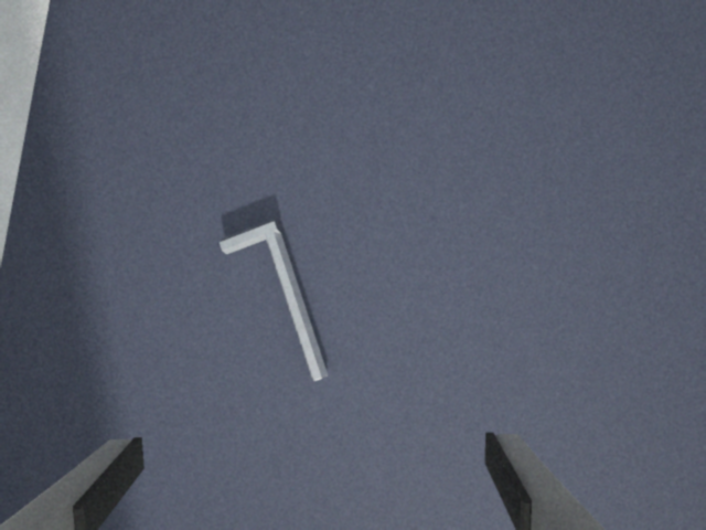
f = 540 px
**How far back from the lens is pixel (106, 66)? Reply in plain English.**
Roughly 254 mm.

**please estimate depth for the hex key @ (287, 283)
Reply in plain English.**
Somewhere near 229 mm.

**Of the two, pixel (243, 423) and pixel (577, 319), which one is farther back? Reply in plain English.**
Looks like pixel (243, 423).

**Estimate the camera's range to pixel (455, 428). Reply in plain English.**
Roughly 220 mm from the viewpoint.

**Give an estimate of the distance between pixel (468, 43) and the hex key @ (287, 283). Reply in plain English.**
roughly 120 mm

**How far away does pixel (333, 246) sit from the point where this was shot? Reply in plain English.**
Maybe 229 mm.

